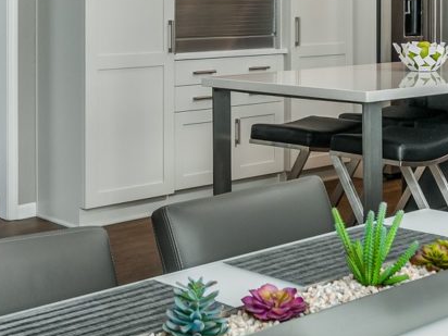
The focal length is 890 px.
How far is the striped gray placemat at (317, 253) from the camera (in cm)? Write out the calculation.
Edges: (224, 261), (438, 237)
Real span ~ 39.1 cm
Span in pixels = sqrt((438 - 224)**2 + (261 - 237)**2) = 215 px
Depth = focal length * real span / span in pixels = 890 * 39.1 / 215 = 161.9 cm
